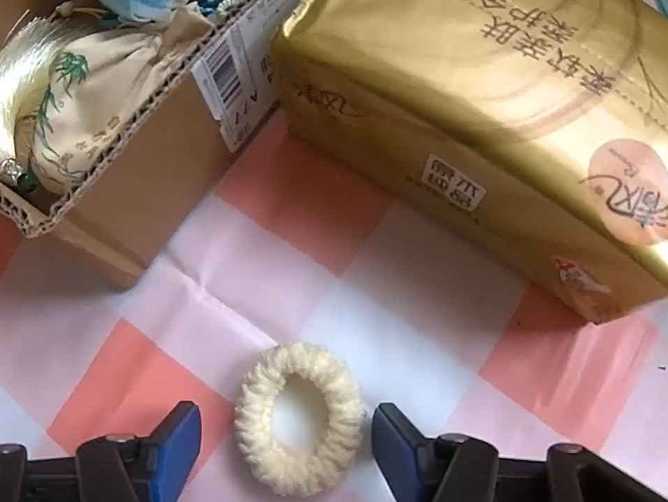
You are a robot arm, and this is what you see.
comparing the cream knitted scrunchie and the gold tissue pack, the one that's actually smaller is the cream knitted scrunchie.
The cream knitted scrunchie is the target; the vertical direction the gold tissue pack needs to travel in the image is down.
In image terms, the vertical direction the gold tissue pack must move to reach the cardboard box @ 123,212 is down.
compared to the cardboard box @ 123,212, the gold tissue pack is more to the right in this shot.
